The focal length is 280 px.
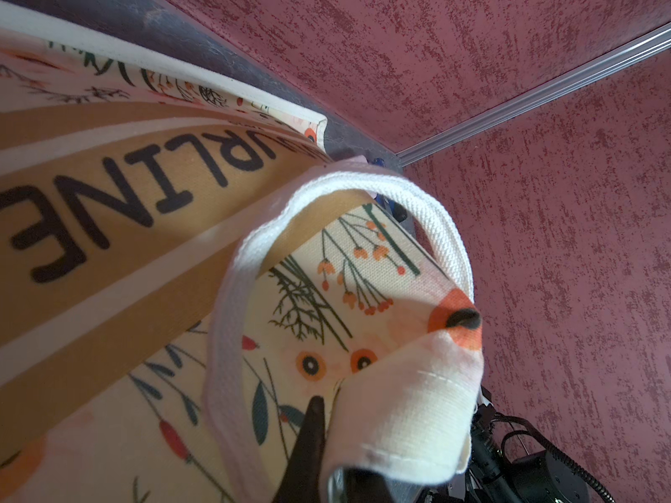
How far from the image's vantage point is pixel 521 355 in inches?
29.10

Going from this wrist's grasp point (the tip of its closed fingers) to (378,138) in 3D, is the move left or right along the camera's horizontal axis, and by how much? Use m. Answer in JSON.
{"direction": "right", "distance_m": 0.120}

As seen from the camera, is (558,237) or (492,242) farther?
(492,242)

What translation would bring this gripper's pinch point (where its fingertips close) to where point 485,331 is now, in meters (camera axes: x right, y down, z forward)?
(0.414, 0.156, 0.690)

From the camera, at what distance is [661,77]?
1.949 feet

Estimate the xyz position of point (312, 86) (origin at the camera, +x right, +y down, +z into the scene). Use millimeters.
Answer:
(-43, -292, 531)

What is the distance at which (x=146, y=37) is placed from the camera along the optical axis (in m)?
0.297

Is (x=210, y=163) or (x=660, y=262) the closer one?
(x=210, y=163)

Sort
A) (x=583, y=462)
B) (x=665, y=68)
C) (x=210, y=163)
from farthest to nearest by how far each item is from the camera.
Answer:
(x=583, y=462), (x=665, y=68), (x=210, y=163)

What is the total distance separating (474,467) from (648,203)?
0.636m

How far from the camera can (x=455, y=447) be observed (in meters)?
0.071

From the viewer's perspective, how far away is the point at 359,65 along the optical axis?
0.503 metres

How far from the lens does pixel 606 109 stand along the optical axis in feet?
2.111

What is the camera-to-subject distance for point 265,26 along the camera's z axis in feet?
1.318

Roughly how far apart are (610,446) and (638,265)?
38.4cm

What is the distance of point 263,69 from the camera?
0.438 meters

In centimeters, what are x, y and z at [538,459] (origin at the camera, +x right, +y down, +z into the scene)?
(27.2, 26.0, 38.1)

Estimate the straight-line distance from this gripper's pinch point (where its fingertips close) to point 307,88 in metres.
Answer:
0.559

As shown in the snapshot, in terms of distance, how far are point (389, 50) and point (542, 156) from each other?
49.5 centimetres

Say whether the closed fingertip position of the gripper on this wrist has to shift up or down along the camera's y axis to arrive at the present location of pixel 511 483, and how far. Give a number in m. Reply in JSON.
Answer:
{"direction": "down", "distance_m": 0.258}

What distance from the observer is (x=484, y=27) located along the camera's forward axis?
47.3 cm

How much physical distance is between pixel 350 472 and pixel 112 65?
285mm

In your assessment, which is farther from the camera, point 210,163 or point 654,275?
point 654,275

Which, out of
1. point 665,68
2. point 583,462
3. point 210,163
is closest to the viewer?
point 210,163

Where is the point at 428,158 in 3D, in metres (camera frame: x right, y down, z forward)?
(0.287, -0.270, 0.873)

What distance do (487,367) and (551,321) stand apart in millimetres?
197

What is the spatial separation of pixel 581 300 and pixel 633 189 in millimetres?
250
